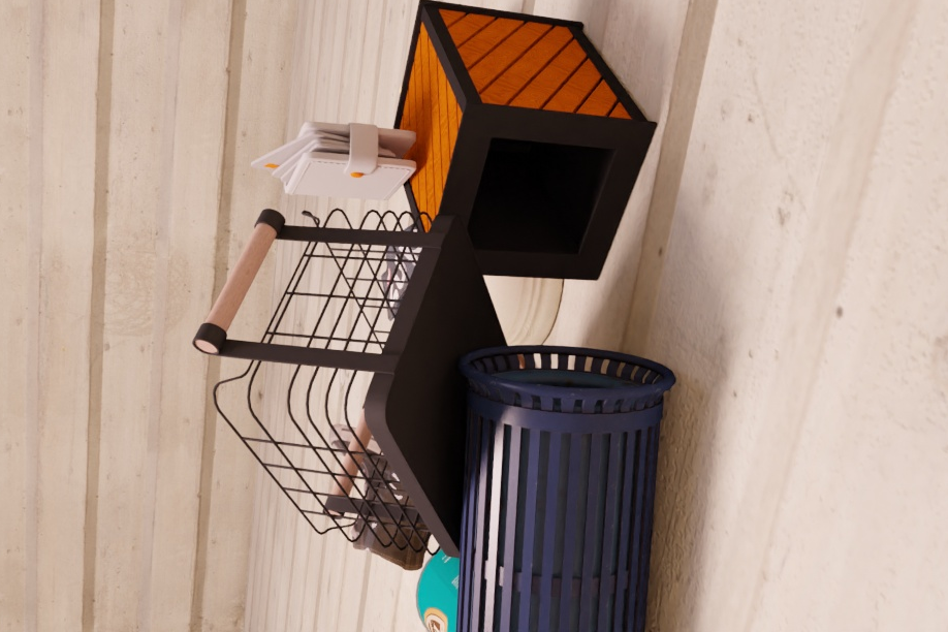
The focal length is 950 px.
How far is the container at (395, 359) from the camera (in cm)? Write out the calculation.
Edge pixels: (382, 213), (382, 548)
True span ~ 23.5 cm
Span in the image = 548 - 213 = 335 px
Depth = focal length * true span / span in the image = 950 * 23.5 / 335 = 66.6 cm
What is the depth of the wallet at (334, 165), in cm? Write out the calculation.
Edge pixels: (253, 161), (415, 171)
True span ~ 12.8 cm
Span in the image = sqrt((415 - 253)**2 + (171 - 161)**2) = 162 px
Depth = focal length * true span / span in the image = 950 * 12.8 / 162 = 75.1 cm
